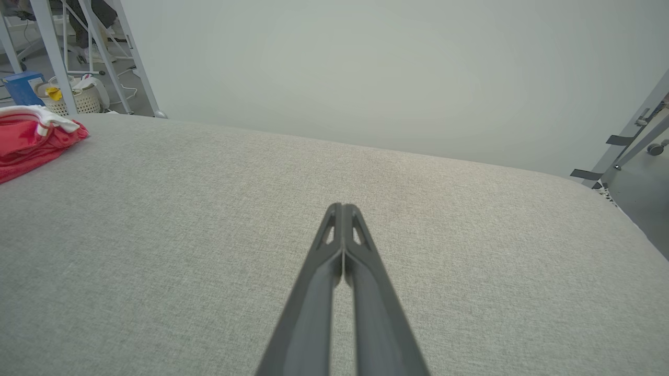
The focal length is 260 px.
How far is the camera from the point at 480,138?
0.538m

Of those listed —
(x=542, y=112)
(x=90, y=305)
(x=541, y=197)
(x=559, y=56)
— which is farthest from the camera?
(x=542, y=112)

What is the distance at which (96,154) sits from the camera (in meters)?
0.351

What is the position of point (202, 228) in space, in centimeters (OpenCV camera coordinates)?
(-12.9, 4.2, 25.3)

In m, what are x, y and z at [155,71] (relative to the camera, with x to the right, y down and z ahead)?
(-0.465, -0.302, 0.661)

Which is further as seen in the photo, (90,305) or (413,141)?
(413,141)

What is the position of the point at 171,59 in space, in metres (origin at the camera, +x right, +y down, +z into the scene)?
(-0.398, -0.315, 0.625)

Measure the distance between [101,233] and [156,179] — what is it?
8.5 cm

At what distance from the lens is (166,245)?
9.33 inches

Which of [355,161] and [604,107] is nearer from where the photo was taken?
[355,161]

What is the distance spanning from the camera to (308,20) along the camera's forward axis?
19.30 inches

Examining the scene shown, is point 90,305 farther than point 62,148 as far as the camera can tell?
No

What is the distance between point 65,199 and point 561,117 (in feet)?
2.543

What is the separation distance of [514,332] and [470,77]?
439 mm

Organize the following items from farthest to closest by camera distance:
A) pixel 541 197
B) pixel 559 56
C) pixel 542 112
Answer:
pixel 542 112 > pixel 559 56 > pixel 541 197

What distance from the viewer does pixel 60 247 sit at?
23.2 cm

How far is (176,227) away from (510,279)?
325 millimetres

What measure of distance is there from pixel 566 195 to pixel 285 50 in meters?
0.555

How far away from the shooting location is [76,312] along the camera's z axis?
0.619 ft

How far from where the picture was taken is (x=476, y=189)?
0.341 meters

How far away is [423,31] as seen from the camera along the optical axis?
45.1 cm

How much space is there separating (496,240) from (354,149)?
8.91 inches

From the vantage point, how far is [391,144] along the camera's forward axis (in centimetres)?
60.4
